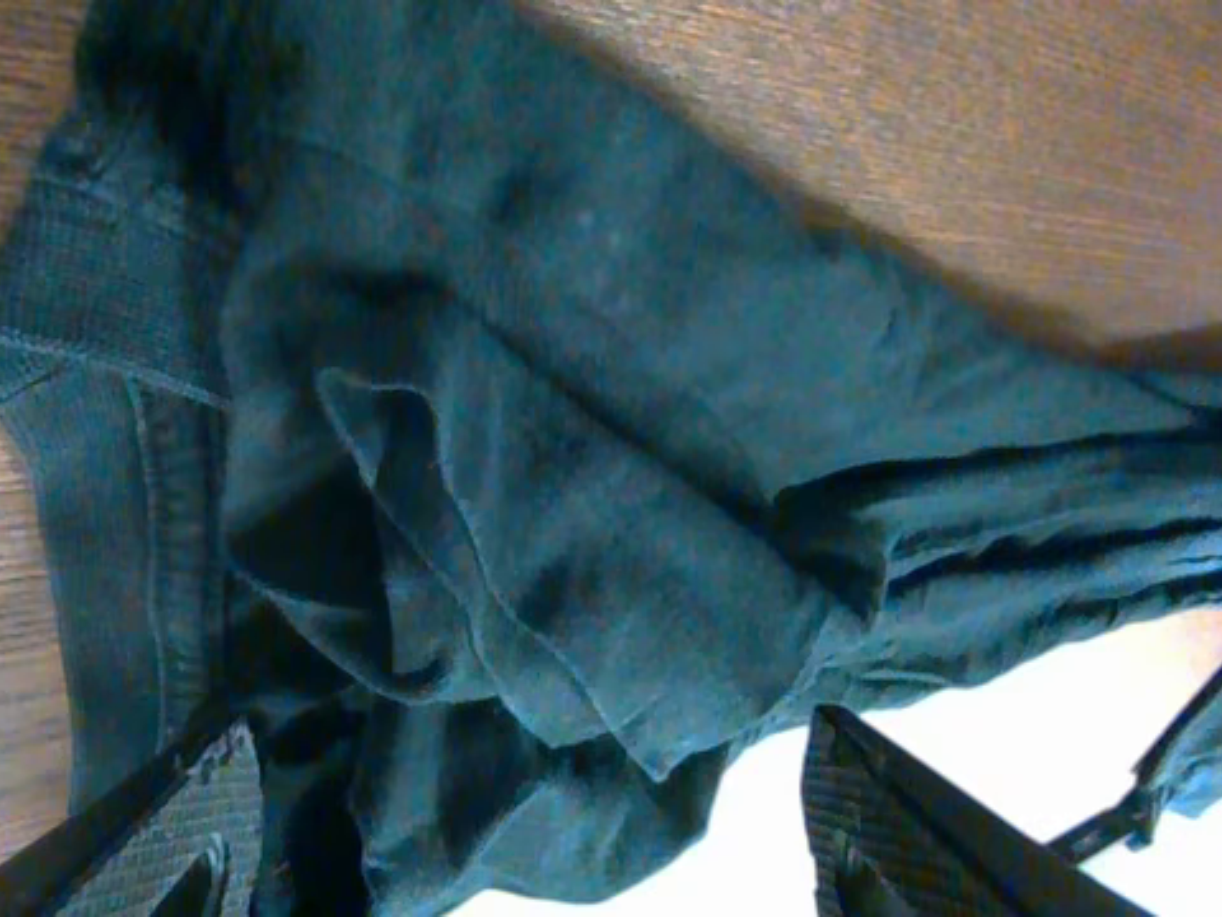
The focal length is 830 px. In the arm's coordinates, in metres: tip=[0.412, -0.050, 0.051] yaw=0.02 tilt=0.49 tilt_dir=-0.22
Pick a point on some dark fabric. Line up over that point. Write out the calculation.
Dark fabric: pixel (548, 472)
Spot straight below the gripper: (430, 588)
Error right in the image ≈ 0.024 m
Error up in the image ≈ 0.008 m
Image right, in the arm's axes = (cos(yaw), sin(yaw)) = (cos(0.02), sin(0.02)) = (1.000, 0.020)
Image up, in the arm's axes = (-sin(yaw), cos(yaw)) = (-0.020, 1.000)
Move = error right * image right + error up * image up = 0.024 * (1.000, 0.020) + 0.008 * (-0.020, 1.000) = (0.024, 0.008) m
Goal = tip + move = (0.412, -0.050) + (0.024, 0.008) = (0.436, -0.042) m
Distance to move = sqrt(0.024^2 + 0.008^2) = 0.025 m
Lined up before the move (within 0.02 m)? 0.025 >= 0.02, so no
